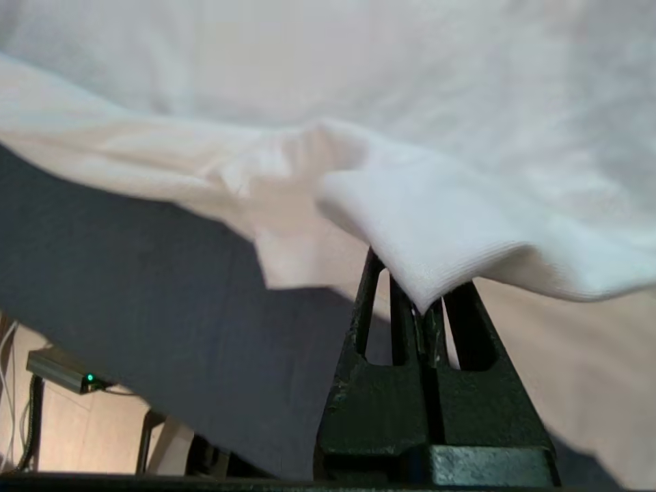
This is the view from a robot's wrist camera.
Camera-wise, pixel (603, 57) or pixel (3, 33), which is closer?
Pixel (603, 57), by the look of it.
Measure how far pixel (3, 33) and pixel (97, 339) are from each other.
Somewhere around 25.5 centimetres.
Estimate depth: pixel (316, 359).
Roughly 24.5 centimetres from the viewpoint.
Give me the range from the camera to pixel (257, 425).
Approximately 27.5 centimetres.
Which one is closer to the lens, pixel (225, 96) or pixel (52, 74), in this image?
Should be pixel (225, 96).
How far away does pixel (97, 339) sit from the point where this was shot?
Somewhere near 34.6 centimetres.
